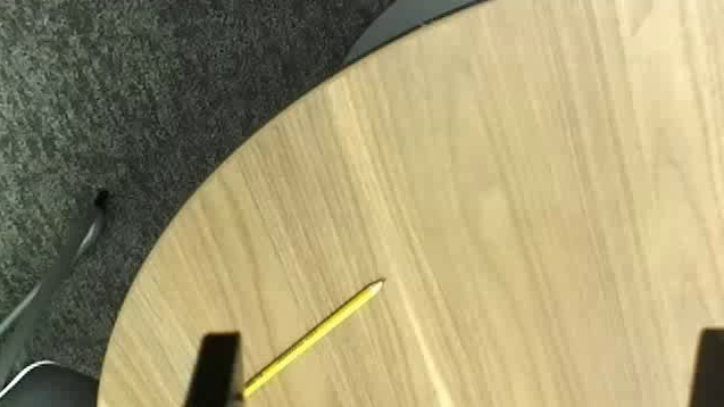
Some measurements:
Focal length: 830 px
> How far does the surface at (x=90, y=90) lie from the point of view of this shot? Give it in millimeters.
Around 1303 mm
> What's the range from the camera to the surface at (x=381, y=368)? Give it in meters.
Around 0.629 m
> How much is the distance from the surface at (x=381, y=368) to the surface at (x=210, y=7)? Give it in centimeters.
Around 77.6 cm
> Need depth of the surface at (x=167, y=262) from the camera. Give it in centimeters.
Around 59.2 cm
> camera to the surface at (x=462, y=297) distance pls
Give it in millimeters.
Around 596 mm
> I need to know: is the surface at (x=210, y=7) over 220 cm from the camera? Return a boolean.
False
